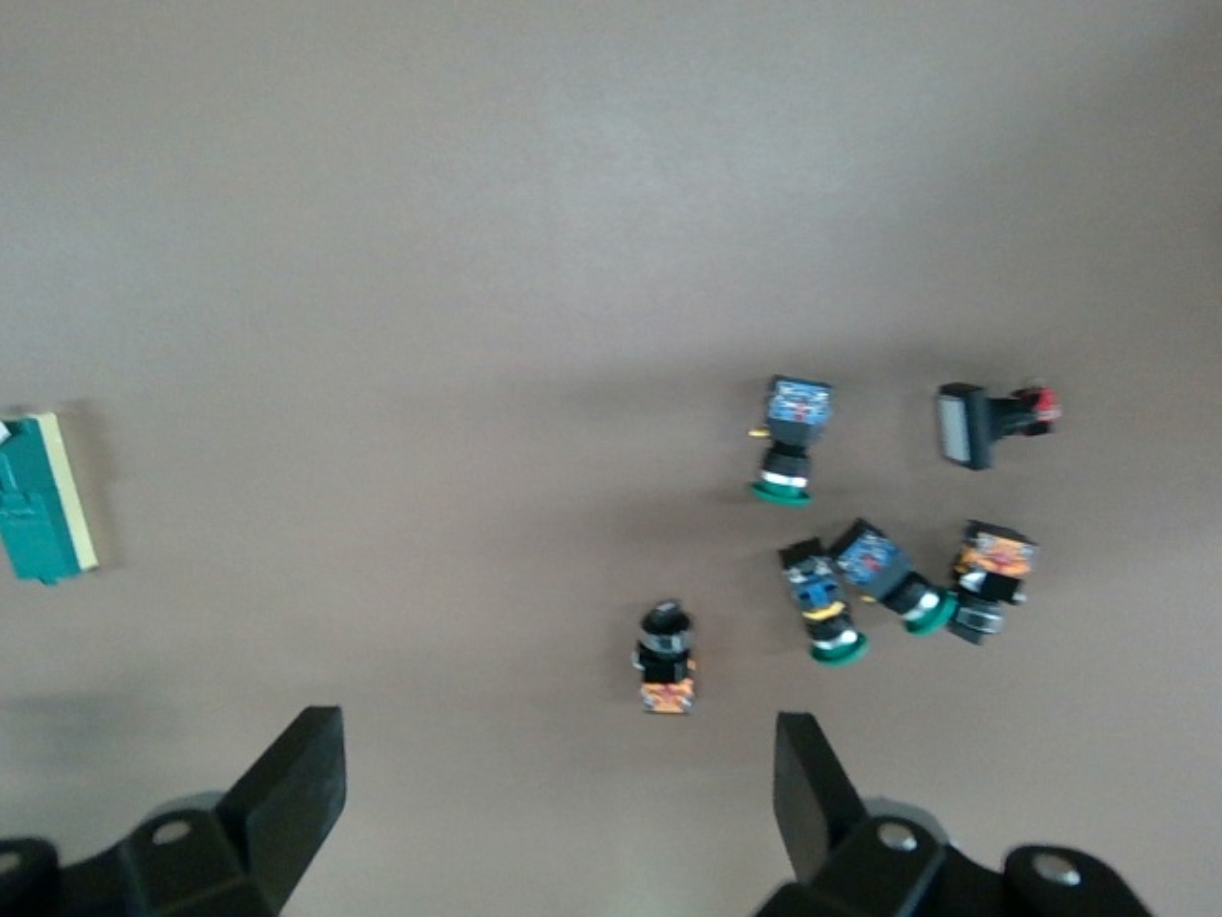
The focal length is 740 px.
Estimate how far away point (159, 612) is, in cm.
56.8
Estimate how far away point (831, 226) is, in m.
0.448
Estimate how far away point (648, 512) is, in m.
0.507
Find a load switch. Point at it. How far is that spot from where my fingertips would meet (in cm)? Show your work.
Where the fingertips would meet: at (567, 730), depth ≈ 16.4 cm
Load switch: at (42, 501), depth ≈ 52.0 cm
Ahead = object depth - fingertip depth = 52.0 - 16.4 = 35.6 cm
Right of the fingertips ≈ -39.7 cm
Down from the fingertips ≈ -3.1 cm
Straight-line distance = √(ahead² + right² + down²) = √(35.6² + (-39.7)² + (-3.1)²) = 53.4 cm
